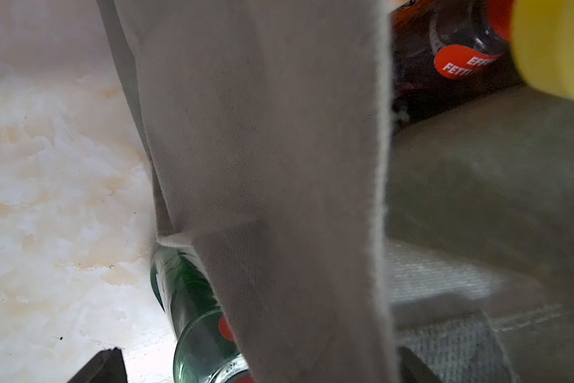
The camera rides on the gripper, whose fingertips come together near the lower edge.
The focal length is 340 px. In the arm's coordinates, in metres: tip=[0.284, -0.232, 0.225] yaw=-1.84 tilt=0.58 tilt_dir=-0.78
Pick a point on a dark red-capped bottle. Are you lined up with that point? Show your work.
Dark red-capped bottle: at (207, 361)
Spot straight below the gripper: (203, 294)
Error right in the image ≈ -0.003 m
Error up in the image ≈ -0.020 m
Image right, in the arm's axes = (cos(yaw), sin(yaw)) = (cos(-1.84), sin(-1.84)) = (-0.266, -0.964)
Image up, in the arm's axes = (-sin(yaw), cos(yaw)) = (0.964, -0.266)
Move = error right × image right + error up × image up = -0.003 × (-0.266, -0.964) + (-0.020) × (0.964, -0.266) = (-0.018, 0.008) m
Goal = tip + move = (0.284, -0.232) + (-0.018, 0.008) = (0.266, -0.224) m
Length of the move = √((-0.018)² + 0.008²) = 0.01970 m
Lined up (within 0.02 m)? 0.01970 < 0.02, so yes
